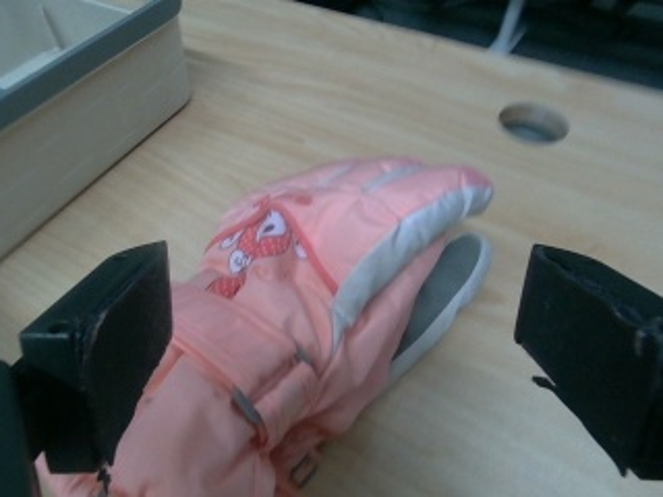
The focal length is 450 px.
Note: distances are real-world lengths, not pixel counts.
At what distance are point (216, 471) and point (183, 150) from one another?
26.2cm

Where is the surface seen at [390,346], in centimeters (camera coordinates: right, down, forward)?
(2.4, 4.0, 18.6)

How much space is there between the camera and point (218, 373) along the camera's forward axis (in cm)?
12.6

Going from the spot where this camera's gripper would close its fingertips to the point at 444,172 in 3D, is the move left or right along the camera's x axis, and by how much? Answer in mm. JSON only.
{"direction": "right", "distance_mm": 46}

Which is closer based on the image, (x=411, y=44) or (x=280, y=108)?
(x=280, y=108)

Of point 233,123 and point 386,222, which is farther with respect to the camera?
point 233,123

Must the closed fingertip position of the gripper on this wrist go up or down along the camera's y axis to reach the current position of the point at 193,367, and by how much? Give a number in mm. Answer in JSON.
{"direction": "down", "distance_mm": 27}

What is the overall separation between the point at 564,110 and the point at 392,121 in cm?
13.4

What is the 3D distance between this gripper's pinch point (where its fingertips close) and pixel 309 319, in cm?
4.6

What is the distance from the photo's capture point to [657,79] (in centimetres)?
151.6

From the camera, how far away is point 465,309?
25.0 centimetres

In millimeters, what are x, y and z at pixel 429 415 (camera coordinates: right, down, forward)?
(46, 78, 215)

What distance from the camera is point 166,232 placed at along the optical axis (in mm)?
278

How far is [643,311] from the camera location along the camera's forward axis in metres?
0.069

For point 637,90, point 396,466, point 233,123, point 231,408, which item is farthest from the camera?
point 637,90

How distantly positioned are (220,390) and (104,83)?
0.233 meters

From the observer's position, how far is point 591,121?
35.4cm

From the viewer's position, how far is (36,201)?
0.863ft

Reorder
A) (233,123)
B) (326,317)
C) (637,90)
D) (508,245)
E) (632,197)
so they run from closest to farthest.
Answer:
(326,317) → (508,245) → (632,197) → (233,123) → (637,90)

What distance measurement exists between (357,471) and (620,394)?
15.2cm

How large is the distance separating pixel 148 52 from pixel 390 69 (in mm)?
203

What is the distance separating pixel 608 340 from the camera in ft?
0.239

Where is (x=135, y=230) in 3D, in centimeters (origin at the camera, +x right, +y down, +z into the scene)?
(-12.4, -1.1, 27.8)

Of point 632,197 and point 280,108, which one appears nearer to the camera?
point 632,197

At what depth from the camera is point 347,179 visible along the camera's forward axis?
0.637ft

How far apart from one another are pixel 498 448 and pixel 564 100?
286 millimetres

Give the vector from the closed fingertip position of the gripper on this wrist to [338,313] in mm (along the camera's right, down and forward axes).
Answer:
(2, 16, 46)
